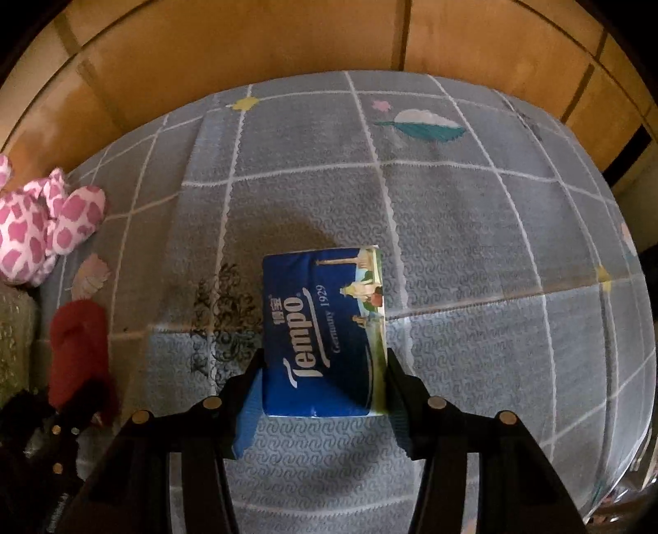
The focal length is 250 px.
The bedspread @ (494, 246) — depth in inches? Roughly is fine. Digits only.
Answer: 5
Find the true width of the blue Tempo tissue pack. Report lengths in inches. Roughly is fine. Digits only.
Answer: 2
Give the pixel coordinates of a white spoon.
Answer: not visible
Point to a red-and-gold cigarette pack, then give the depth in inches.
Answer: not in the image
